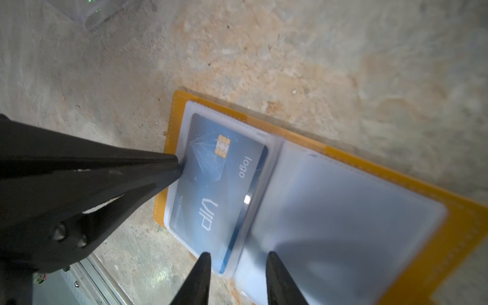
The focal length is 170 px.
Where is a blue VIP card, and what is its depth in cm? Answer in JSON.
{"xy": [224, 158], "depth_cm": 10.0}
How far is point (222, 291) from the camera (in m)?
0.13
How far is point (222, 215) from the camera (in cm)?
10.6
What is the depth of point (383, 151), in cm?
7.3
